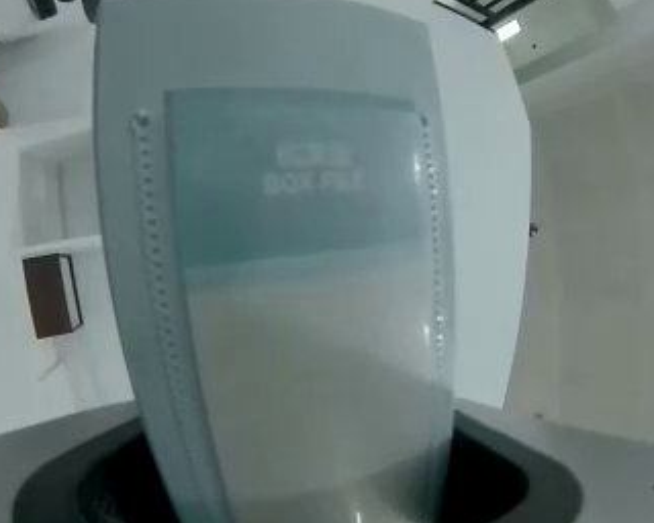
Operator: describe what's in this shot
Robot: A close-up of a grey-blue box file with a teal label at the gripper, with white shelving holding a dark brown item on the left and pale walls behind.
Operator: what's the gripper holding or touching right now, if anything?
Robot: It looks to be holding a grey-blue plastic box file between its black jaws.
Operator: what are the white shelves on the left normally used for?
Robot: storing or displaying things
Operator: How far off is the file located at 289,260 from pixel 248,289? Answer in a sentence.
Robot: A string stretched from pixel 248,289 to the file located at 289,260 would measure 11 millimeters.
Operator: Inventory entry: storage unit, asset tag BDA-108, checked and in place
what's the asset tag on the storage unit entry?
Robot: BDA-108
